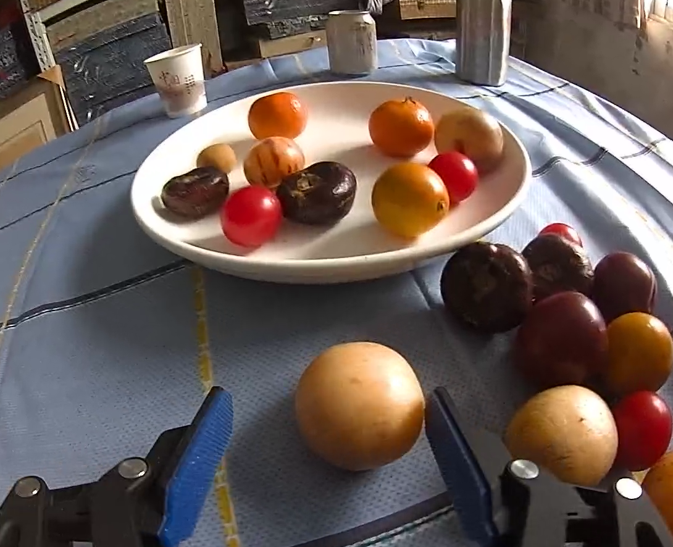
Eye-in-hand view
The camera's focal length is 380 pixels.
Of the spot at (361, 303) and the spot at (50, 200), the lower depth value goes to the spot at (361, 303).
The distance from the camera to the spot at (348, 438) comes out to 4.0 inches.
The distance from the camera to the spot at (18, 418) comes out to 5.4 inches.
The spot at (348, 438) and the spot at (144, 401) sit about 3.9 inches from each other.
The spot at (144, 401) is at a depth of 5.7 inches.
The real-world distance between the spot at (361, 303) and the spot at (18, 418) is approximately 7.6 inches.
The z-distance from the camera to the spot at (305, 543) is 4.1 inches.
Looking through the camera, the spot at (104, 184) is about 12.1 inches away.
